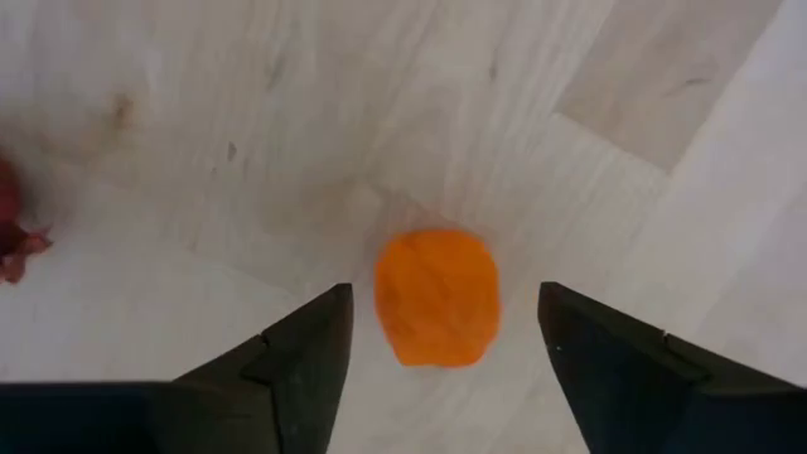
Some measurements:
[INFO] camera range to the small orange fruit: 11 cm
